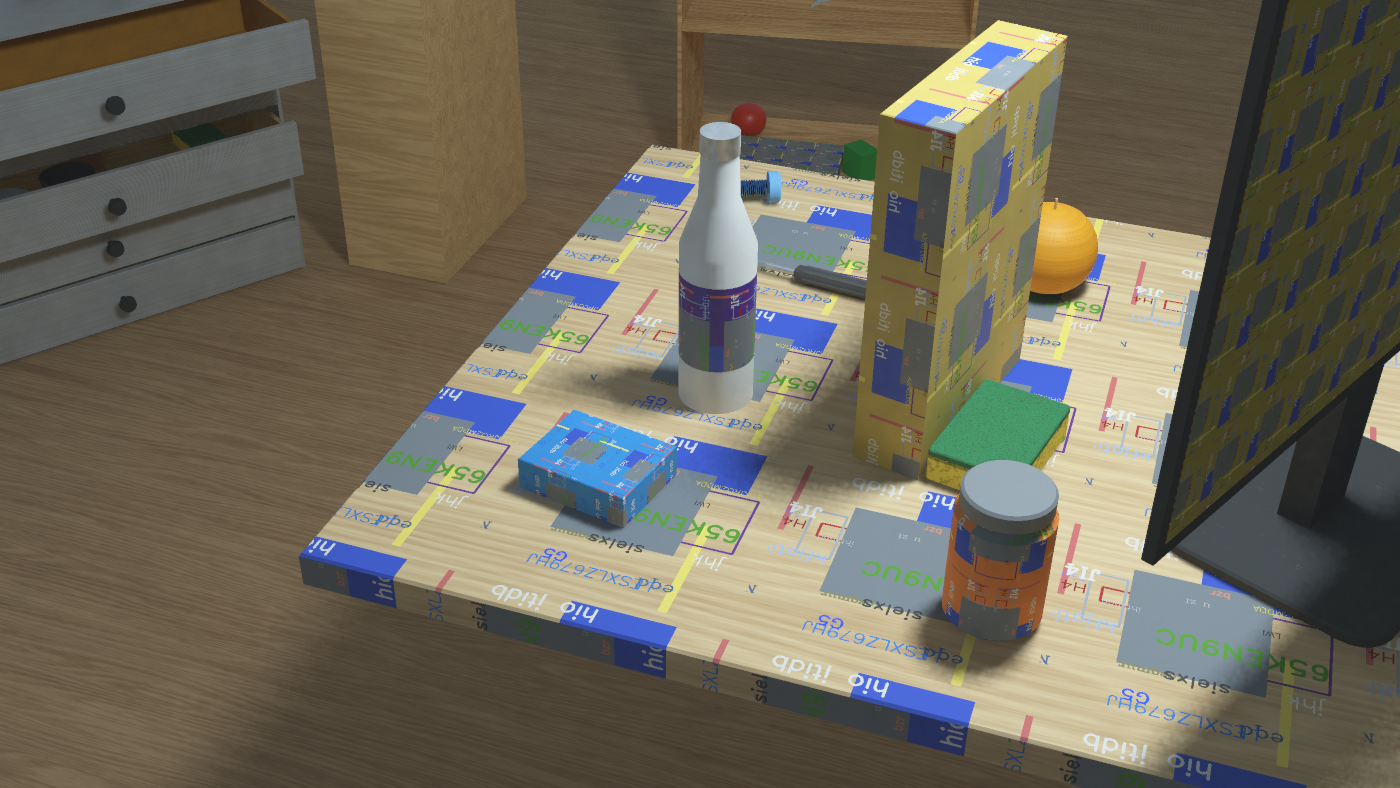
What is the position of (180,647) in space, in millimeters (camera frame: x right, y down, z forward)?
(-665, 325, 2062)

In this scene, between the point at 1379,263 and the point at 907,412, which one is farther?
the point at 907,412

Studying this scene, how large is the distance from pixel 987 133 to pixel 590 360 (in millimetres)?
403

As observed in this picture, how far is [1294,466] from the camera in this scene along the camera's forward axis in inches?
44.70

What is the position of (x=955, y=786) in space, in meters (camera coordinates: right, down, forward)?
(0.299, 0.459, 1.885)

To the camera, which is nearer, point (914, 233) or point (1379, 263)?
point (1379, 263)

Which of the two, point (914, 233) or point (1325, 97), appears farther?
point (914, 233)

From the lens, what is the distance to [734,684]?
1055 mm

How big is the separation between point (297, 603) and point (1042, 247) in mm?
1188

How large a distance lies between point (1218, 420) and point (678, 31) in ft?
7.196

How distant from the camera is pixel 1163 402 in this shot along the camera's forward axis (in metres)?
1.294

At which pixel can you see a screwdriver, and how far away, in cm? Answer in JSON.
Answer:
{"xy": [822, 279], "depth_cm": 142.2}

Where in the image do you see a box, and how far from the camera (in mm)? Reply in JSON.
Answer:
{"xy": [953, 238], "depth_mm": 1103}

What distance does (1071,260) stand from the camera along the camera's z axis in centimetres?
138.3

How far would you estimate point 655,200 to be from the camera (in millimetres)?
1568

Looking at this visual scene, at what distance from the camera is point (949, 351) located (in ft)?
3.850

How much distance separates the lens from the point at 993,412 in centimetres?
123.1

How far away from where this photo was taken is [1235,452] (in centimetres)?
93.0

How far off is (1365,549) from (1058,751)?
305 mm
